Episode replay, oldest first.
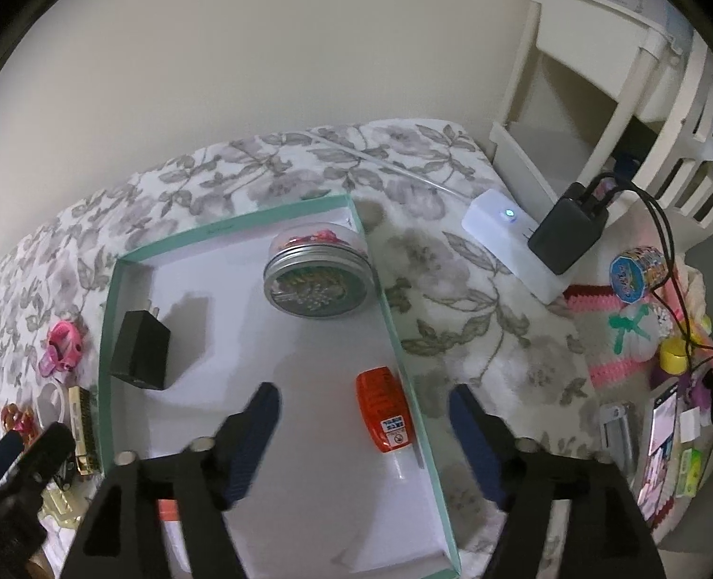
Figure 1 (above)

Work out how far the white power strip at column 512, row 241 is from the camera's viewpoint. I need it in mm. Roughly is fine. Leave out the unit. 222
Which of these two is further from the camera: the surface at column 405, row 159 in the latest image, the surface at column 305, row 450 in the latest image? surface at column 405, row 159 in the latest image
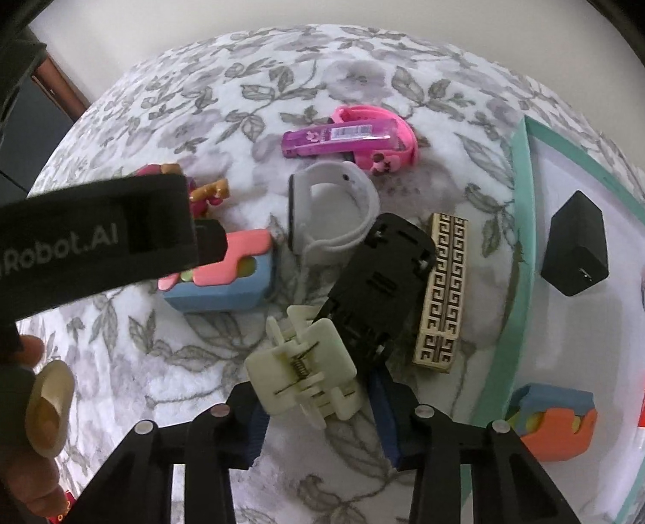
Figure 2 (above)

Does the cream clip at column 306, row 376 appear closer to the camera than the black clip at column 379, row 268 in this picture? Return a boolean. True
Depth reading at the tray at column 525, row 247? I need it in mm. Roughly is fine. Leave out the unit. 108
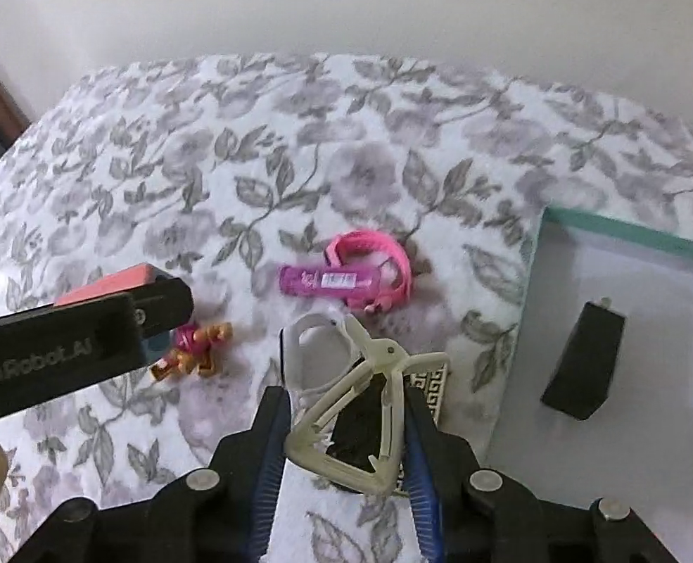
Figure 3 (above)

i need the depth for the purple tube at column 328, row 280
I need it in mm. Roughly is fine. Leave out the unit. 269
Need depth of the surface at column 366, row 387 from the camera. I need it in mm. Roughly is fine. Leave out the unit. 128
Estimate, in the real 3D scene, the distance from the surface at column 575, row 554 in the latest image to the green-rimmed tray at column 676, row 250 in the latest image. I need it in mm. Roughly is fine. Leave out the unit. 259
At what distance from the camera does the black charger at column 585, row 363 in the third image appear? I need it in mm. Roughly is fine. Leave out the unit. 190
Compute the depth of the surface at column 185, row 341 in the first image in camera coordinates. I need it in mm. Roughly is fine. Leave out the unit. 198
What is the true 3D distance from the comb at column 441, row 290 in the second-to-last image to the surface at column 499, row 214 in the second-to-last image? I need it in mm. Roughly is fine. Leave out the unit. 79
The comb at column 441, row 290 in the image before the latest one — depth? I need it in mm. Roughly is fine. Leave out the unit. 113
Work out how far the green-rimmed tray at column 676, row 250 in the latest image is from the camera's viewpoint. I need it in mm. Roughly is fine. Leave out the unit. 231
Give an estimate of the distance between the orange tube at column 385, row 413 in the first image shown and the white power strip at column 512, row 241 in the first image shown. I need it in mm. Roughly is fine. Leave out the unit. 176
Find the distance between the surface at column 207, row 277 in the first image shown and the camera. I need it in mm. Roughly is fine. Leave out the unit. 226
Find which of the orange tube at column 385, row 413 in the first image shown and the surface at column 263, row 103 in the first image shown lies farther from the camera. surface at column 263, row 103 in the first image shown
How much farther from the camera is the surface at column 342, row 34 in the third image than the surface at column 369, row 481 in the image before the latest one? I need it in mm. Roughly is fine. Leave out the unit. 359
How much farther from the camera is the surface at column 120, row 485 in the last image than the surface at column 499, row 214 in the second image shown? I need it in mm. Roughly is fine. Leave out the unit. 105
